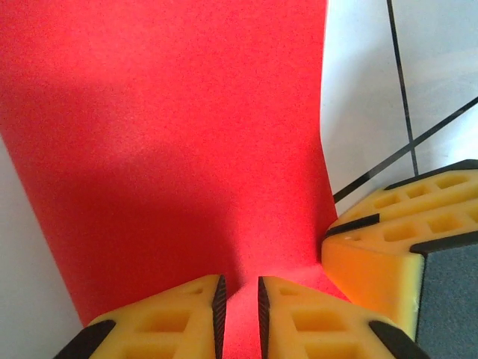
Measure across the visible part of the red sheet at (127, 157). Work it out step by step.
Actual span ≈ 9.5 cm
Endpoints: (15, 163), (320, 149)
Span in pixels = √((320 - 15)² + (163 - 149)²) = 305 px
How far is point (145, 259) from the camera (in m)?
0.079
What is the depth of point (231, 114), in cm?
8.9
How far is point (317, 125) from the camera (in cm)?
11.2
